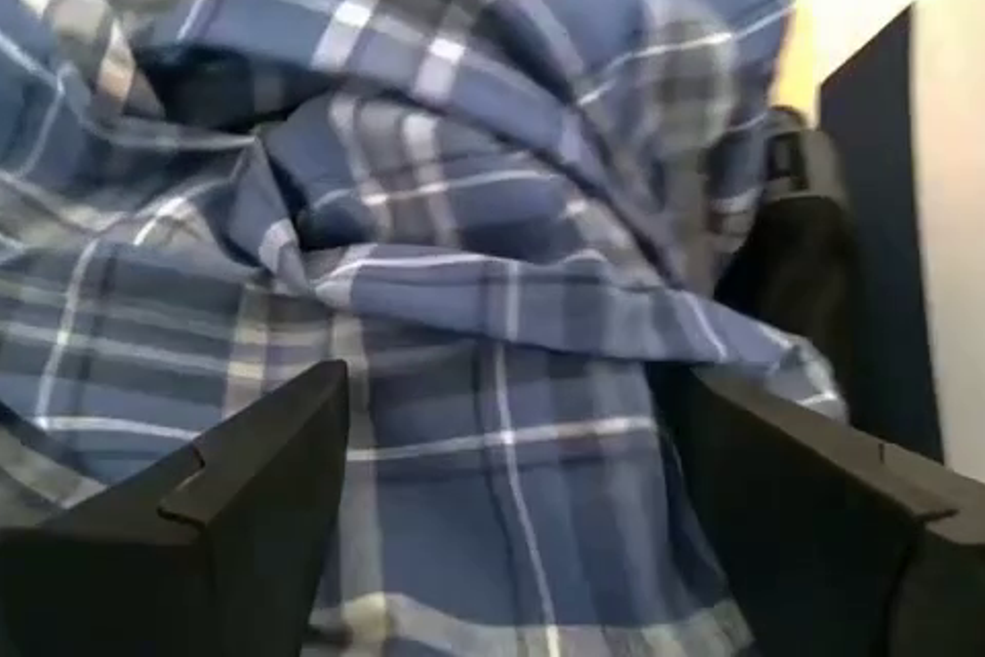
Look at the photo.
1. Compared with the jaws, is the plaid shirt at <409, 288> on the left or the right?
With respect to the fingers, the plaid shirt at <409, 288> is located on the left.
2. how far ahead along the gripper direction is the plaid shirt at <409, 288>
The gripper's remaining advance to be level with the plaid shirt at <409, 288> is 7 millimeters.
